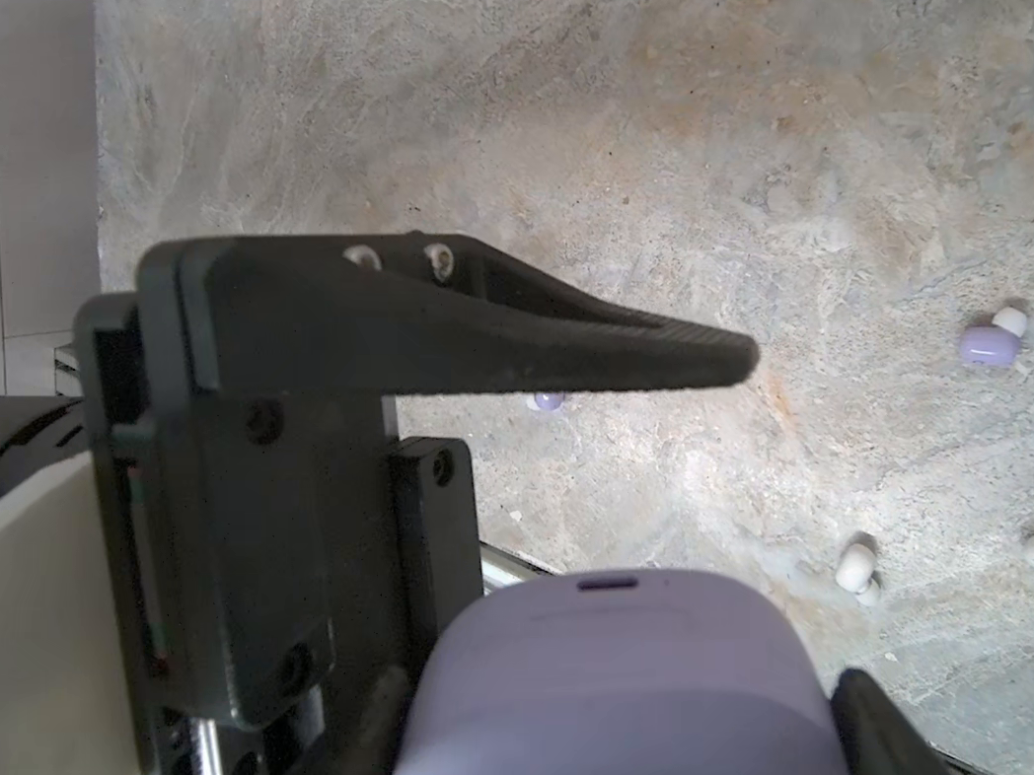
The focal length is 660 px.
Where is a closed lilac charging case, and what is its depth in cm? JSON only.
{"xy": [617, 715], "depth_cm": 8.0}
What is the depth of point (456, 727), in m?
0.079
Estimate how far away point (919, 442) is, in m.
0.302
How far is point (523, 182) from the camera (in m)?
0.379
